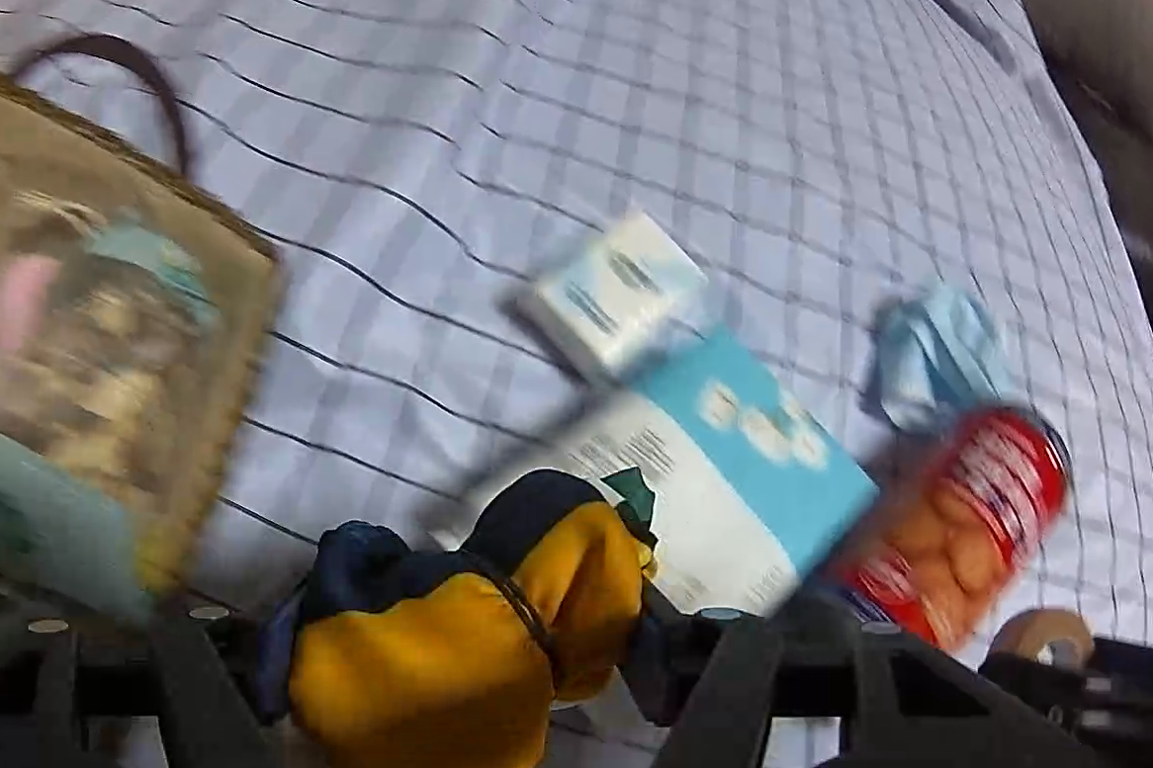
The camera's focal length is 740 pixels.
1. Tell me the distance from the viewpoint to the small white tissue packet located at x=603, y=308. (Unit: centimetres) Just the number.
31.5
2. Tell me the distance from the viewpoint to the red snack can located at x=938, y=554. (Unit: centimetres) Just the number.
24.0
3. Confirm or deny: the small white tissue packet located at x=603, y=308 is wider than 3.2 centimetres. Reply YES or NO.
YES
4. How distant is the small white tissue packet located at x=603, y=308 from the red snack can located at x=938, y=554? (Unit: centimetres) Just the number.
17.5
